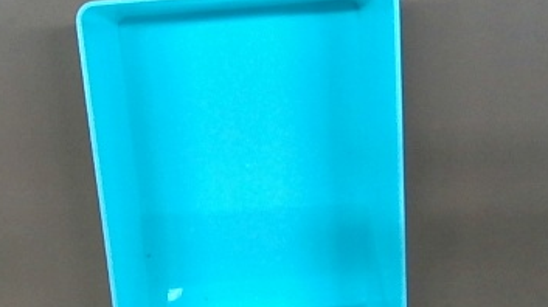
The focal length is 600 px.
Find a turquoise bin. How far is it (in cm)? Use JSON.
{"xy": [244, 107], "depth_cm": 55.2}
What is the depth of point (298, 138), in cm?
55.6
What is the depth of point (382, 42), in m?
0.472
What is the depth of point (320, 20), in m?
0.535
